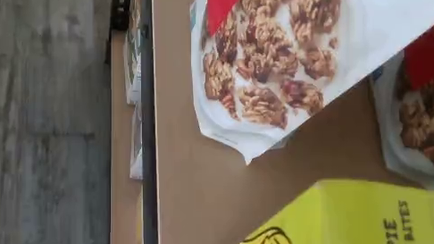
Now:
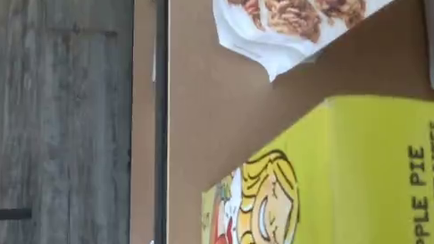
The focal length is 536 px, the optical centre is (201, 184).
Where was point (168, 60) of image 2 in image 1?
[156, 148]
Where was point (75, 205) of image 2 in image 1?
out of view
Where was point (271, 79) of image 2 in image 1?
[247, 163]
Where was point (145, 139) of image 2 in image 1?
[123, 233]
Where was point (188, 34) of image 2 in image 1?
[173, 126]
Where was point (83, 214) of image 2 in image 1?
out of view
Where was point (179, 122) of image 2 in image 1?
[167, 202]
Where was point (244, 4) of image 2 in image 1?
[221, 99]
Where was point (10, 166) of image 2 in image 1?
out of view
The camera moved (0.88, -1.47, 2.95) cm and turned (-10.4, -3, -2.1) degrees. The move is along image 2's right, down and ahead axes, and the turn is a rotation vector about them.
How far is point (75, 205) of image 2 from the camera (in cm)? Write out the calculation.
In image 1: out of view, so can't triangulate
Estimated depth ≈ 97.5 cm
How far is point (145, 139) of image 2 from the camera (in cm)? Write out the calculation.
In image 1: (123, 233)
Lens distortion: small
Corrected for the turn = (123, 233) rotated by (10.4, 3, 2.1) degrees = (152, 133)
Shift in x = 152 - 145 = 7 px, too small to triangulate
Estimated depth ≈ 94.8 cm
